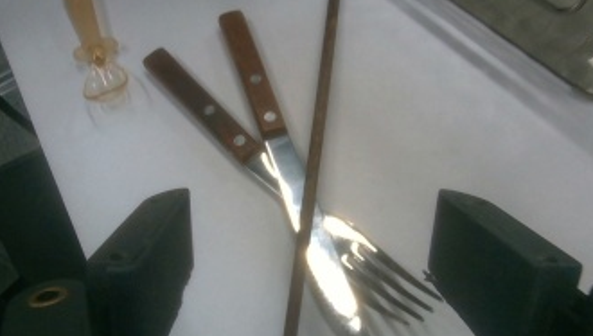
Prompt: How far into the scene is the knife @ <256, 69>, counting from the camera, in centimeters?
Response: about 21.7 centimeters

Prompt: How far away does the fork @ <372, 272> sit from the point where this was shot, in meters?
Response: about 0.167 meters

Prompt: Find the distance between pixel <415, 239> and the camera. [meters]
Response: about 0.174 meters

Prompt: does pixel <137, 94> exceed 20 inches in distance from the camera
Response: no

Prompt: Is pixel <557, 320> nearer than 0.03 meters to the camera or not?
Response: no

